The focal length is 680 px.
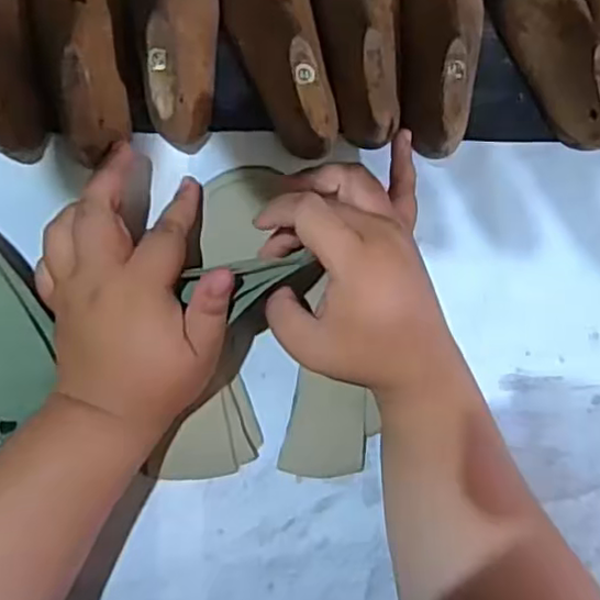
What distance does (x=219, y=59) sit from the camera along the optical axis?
0.430 metres

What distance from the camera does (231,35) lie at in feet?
1.387

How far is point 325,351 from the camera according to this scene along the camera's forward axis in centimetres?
36.7

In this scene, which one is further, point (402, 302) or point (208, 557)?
point (208, 557)

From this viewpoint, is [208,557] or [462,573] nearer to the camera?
[462,573]

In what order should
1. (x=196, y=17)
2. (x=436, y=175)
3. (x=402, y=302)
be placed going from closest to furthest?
(x=402, y=302), (x=196, y=17), (x=436, y=175)

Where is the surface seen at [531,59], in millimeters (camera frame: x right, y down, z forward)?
(149, -154, 424)

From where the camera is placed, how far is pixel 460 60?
1.270ft

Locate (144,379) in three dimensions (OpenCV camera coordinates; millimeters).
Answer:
(-82, 43, 377)

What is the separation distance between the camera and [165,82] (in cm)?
38.3

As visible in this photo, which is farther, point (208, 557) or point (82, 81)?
point (208, 557)

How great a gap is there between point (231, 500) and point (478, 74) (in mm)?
319

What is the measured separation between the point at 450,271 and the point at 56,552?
281mm

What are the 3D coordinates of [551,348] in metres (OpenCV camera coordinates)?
(0.170, 0.033, 0.449)

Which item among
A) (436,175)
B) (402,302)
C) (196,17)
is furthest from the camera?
(436,175)

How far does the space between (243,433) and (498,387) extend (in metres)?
0.171

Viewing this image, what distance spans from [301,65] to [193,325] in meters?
0.157

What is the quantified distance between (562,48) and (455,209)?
0.120m

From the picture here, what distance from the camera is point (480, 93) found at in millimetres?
437

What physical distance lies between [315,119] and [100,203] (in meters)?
0.129

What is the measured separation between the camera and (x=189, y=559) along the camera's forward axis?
1.470 ft

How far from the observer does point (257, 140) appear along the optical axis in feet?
1.475

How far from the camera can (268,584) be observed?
454mm
